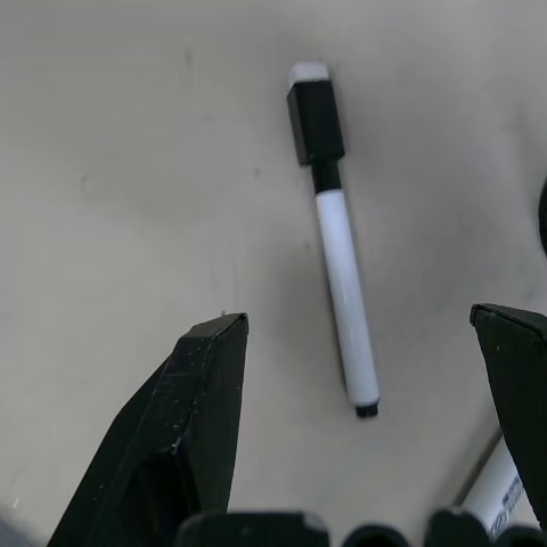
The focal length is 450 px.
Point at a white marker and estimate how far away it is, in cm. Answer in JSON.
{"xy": [312, 107], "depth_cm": 15.7}
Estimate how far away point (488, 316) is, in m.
0.099
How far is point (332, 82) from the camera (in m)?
0.165
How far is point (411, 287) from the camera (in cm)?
17.8
